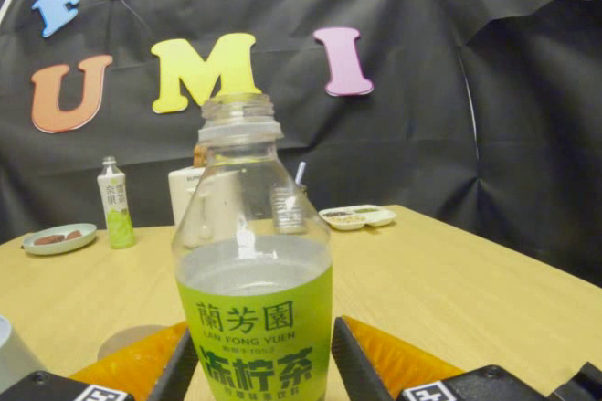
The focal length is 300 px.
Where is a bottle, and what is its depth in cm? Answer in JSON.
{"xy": [251, 255], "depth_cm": 10.1}
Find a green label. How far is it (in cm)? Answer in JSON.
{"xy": [259, 334], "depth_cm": 9.8}
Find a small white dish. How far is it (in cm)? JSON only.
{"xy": [52, 247], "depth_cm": 50.1}
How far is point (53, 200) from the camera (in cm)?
78.8
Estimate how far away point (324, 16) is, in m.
0.73
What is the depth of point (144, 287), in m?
0.36
